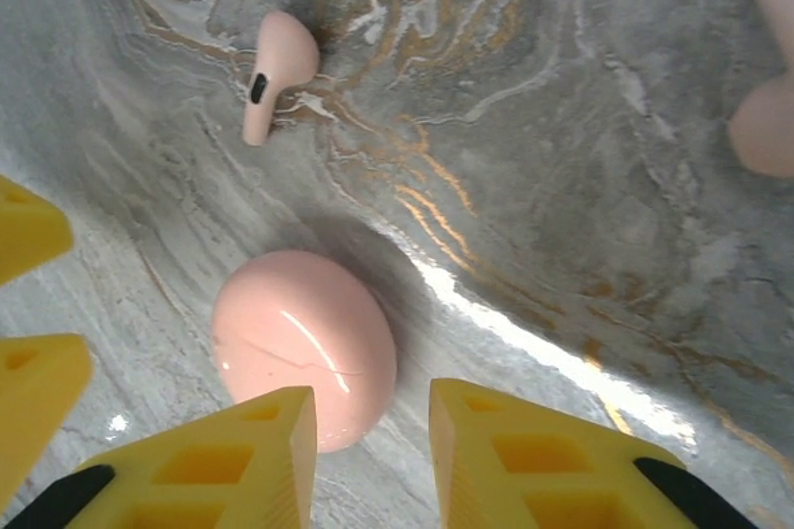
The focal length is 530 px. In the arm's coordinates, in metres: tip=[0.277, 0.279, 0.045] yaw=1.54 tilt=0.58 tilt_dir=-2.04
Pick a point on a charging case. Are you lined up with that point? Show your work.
Charging case: at (304, 341)
Going straight down, the gripper lands at: (440, 337)
Gap right in the image ≈ -0.022 m
Gap up in the image ≈ 0.003 m
Image right, in the arm's axes = (cos(yaw), sin(yaw)) = (cos(1.54), sin(1.54)) = (0.031, 1.000)
Image up, in the arm's axes = (-sin(yaw), cos(yaw)) = (-1.000, 0.031)
Move = gap right × image right + gap up × image up = -0.022 × (0.031, 1.000) + 0.003 × (-1.000, 0.031) = (-0.004, -0.022) m
New position = tip + move = (0.277, 0.279) + (-0.004, -0.022) = (0.273, 0.257) m
Length of the move = √((-0.004)² + (-0.022)²) = 0.022 m
Lined up (within 0.02 m)? 0.022 ≥ 0.02, so no
